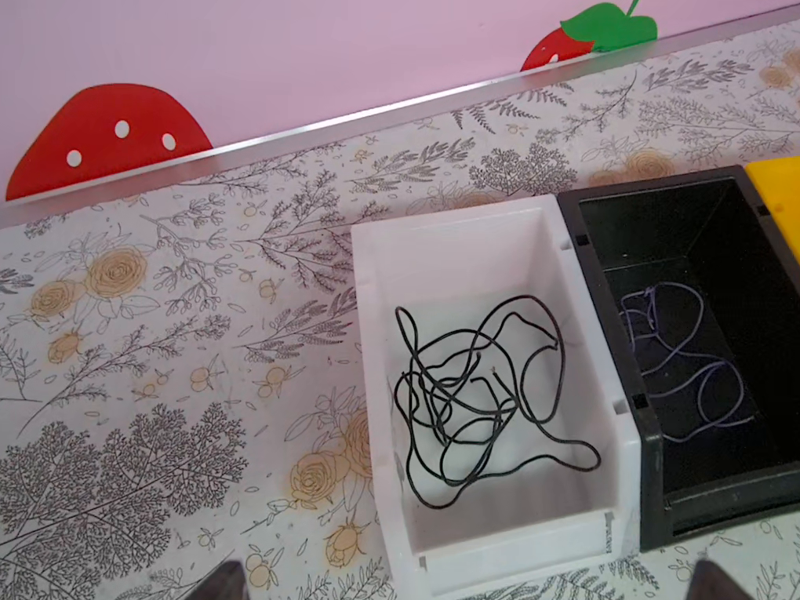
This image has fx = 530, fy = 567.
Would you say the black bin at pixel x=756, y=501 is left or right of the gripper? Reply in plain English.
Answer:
From the hand's current position, the black bin at pixel x=756, y=501 is to the right.
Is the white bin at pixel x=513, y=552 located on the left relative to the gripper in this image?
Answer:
No.
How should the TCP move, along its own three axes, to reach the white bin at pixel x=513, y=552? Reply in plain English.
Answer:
In the gripper frame, the offset from the fingertips to the white bin at pixel x=513, y=552 is 1.8 cm to the right, 12.8 cm down and 10.3 cm forward.
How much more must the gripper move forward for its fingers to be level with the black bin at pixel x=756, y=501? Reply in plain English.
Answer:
The gripper's remaining advance to be level with the black bin at pixel x=756, y=501 is 12.7 cm.
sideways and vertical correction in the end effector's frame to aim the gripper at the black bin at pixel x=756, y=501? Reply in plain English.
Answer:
In the gripper frame, pointing the fingers straight at the black bin at pixel x=756, y=501 calls for a shift of 14.2 cm to the right and 12.4 cm down.
